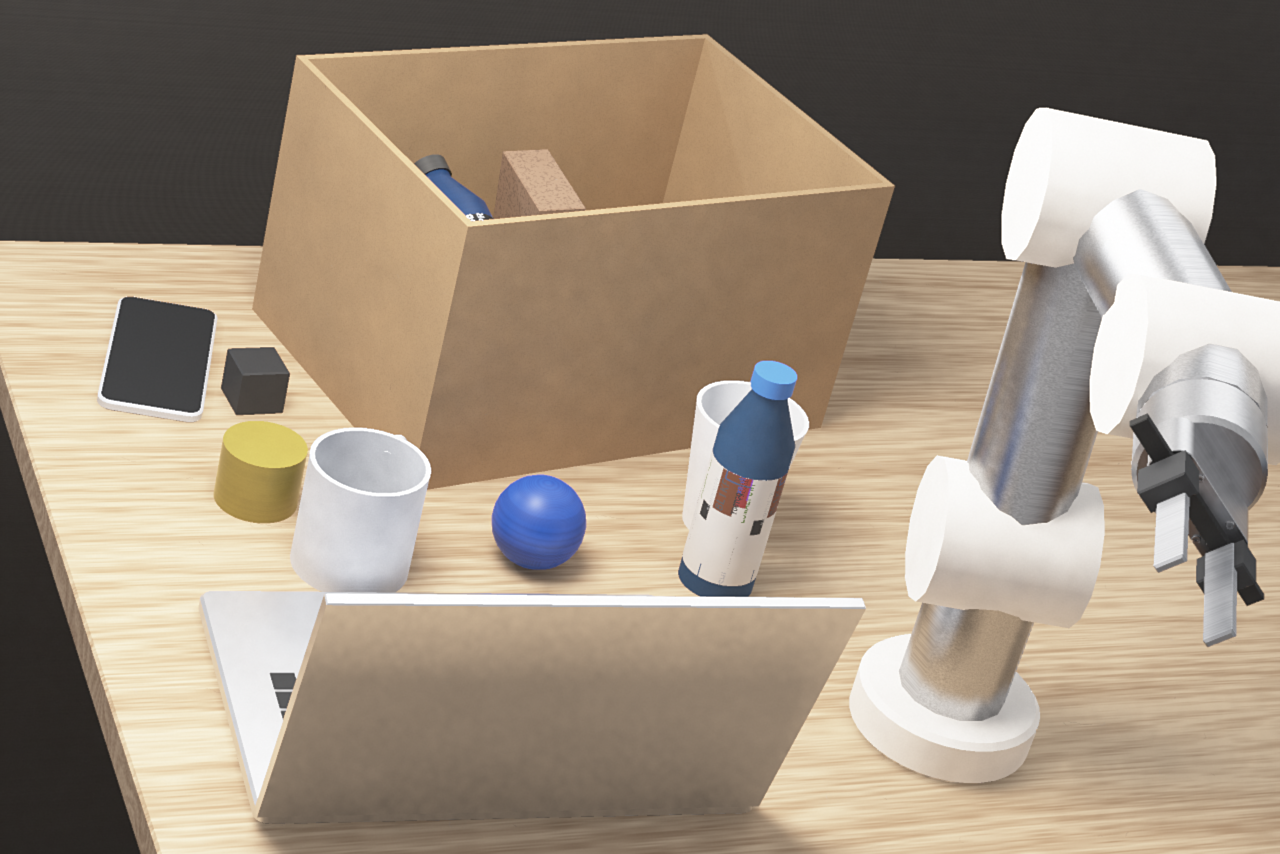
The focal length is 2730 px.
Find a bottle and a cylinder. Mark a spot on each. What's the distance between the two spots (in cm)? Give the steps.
Bottle: at (741, 488), depth ≈ 188.8 cm
Cylinder: at (260, 472), depth ≈ 186.9 cm
Difference in the image plane ≈ 33.1 cm
Depth difference = 188.8 - 186.9 = 1.9 cm
Straight-line distance = √(difference in the image plane² + depth difference²) = √(33.1² + 1.9²) = 33.2 cm
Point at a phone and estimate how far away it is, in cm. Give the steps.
Pixel: (158, 359)
Opposite edges: (107, 350), (209, 368)
Apparent size = √((209 - 107)² + (368 - 350)²) = 104 px
Actual size ≈ 7.6 cm
Distance from the camera = focal length × actual size / apparent size = 2730 × 7.6 / 104 = 199.5 cm
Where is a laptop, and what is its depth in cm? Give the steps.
Pixel: (515, 700)
Opposite edges: (224, 707), (812, 707)
Apparent size = 812 - 224 = 588 px
Actual size ≈ 36.5 cm
Distance from the camera = focal length × actual size / apparent size = 2730 × 36.5 / 588 = 169.5 cm
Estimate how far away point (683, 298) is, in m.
2.011
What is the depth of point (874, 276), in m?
2.433
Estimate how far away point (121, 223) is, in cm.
243.7
